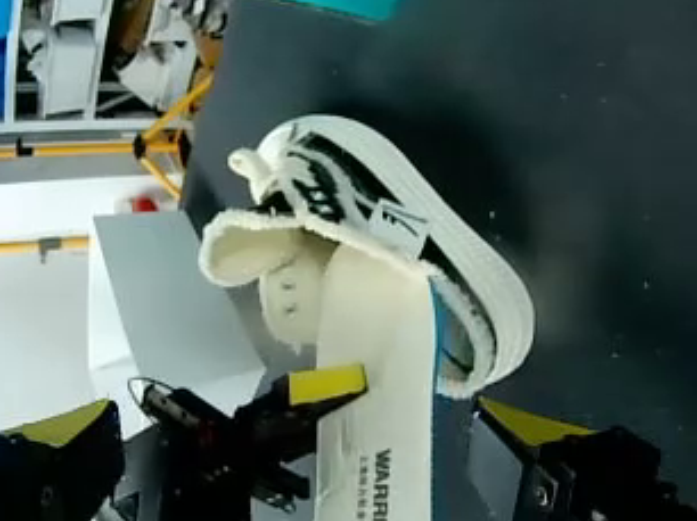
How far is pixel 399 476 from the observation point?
0.191 metres

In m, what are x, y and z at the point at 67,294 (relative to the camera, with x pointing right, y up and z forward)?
(-1.173, -0.154, 1.771)

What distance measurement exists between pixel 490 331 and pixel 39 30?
7.503 ft

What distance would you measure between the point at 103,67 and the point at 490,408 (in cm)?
271.7

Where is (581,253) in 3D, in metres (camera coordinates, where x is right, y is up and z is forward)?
(0.124, 0.003, 0.234)

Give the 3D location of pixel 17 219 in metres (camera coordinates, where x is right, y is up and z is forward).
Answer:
(-1.576, 0.186, 1.900)

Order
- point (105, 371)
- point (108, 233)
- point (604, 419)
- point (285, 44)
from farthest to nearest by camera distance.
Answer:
point (105, 371) > point (108, 233) > point (285, 44) > point (604, 419)

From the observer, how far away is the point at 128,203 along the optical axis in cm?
225.1

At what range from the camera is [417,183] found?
0.293 m

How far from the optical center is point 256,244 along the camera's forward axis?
295 mm

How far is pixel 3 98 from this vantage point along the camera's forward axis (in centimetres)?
175.9

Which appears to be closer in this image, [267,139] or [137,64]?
[267,139]

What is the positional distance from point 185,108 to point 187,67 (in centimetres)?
29.8

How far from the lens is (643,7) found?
0.597ft

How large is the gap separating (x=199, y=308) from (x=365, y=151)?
1.083 ft

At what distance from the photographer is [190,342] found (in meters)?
0.506

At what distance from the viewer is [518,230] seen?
26.5 centimetres

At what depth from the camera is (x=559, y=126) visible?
0.235 meters

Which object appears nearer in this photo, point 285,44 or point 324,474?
point 324,474

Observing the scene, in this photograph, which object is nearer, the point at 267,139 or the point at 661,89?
the point at 661,89

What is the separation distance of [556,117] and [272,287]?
0.667ft

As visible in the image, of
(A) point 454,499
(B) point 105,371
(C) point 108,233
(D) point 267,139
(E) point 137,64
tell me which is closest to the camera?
(A) point 454,499

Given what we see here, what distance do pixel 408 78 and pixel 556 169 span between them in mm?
129
